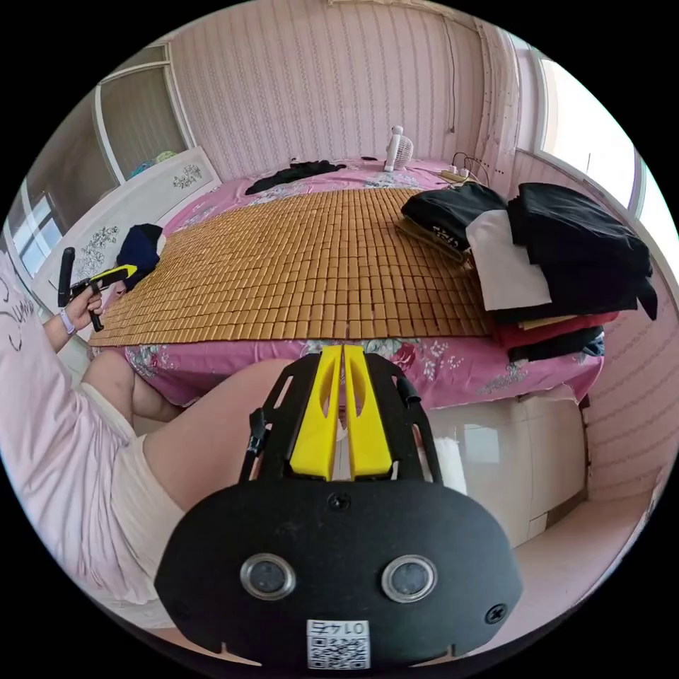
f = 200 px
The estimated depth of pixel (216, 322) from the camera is 424 millimetres.
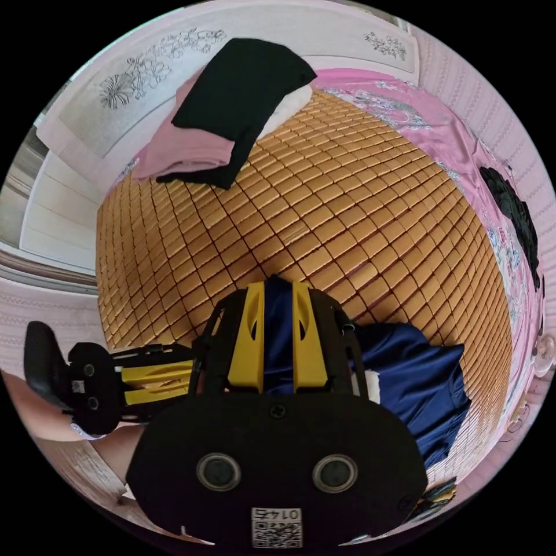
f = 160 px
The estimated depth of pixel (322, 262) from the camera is 198 millimetres.
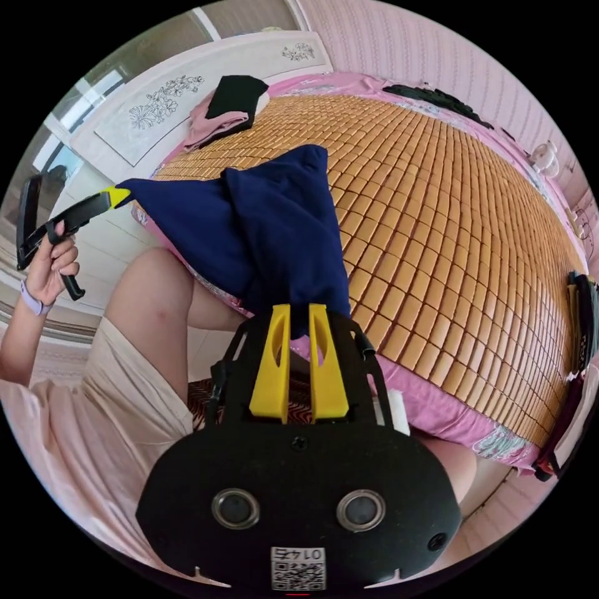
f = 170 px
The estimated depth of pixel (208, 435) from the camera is 44 millimetres.
